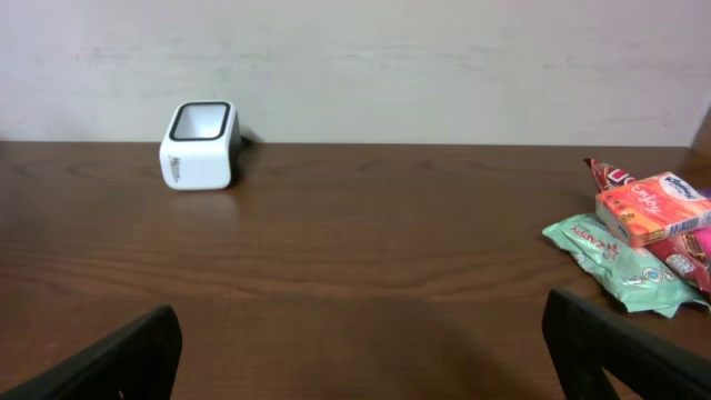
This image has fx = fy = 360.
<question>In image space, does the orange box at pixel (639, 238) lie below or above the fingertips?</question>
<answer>Above.</answer>
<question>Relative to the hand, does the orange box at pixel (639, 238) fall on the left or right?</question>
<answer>Right.</answer>
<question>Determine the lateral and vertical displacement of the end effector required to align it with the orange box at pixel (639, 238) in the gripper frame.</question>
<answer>25.1 centimeters to the right, 9.1 centimeters down.</answer>
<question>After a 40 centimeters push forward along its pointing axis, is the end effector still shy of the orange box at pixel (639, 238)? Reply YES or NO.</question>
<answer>NO.</answer>
